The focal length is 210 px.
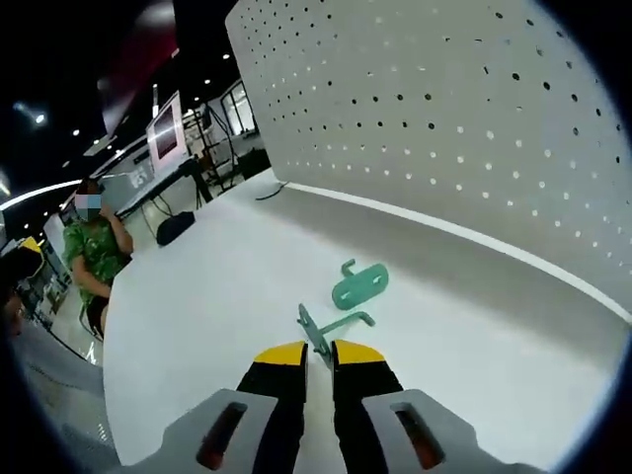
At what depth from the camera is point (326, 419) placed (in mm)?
88

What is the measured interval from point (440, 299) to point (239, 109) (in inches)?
255.48

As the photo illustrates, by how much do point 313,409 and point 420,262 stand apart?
0.454 feet

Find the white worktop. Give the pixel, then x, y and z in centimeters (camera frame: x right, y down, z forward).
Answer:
[197, 326], at (-11.5, 7.8, 16.2)

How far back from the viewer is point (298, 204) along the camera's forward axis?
0.988 ft

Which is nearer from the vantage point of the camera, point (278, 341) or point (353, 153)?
point (278, 341)

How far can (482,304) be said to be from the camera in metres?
0.113

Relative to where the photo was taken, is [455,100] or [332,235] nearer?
[455,100]

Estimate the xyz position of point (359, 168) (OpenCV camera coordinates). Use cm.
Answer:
(4.6, -8.7, 22.4)

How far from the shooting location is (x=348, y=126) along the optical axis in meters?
0.197

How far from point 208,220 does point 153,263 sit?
13.7 centimetres

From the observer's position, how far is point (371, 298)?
5.83 inches

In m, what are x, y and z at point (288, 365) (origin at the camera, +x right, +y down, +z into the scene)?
(-0.013, 0.050, 0.075)

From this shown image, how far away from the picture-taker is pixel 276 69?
0.659 ft

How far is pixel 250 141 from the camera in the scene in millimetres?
2422

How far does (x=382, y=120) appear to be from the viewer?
164 millimetres

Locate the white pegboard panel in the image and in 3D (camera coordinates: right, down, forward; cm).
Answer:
(474, 118), at (11.5, -9.4, 10.2)

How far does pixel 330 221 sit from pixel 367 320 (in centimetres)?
13.7

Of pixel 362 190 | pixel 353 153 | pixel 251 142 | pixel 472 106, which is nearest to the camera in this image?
pixel 472 106
